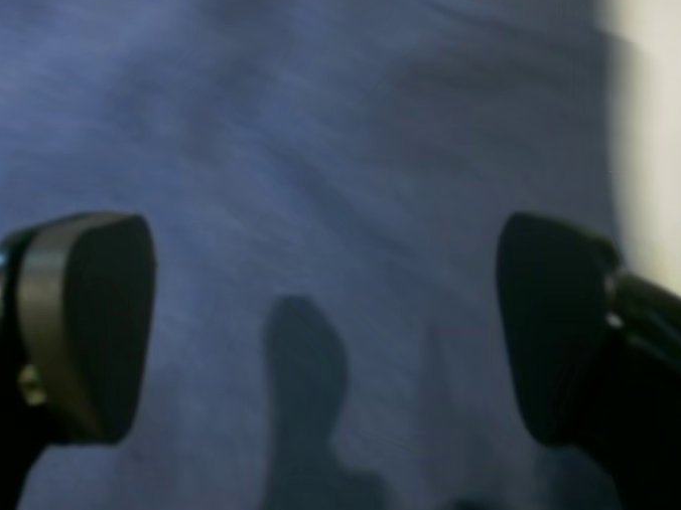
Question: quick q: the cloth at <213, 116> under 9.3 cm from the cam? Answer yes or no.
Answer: No

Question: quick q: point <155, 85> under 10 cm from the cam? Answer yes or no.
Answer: No

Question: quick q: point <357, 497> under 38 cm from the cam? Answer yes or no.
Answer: Yes

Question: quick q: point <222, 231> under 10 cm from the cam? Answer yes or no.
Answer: No

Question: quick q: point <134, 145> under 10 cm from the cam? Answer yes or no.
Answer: No

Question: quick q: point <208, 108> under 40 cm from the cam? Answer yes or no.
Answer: Yes

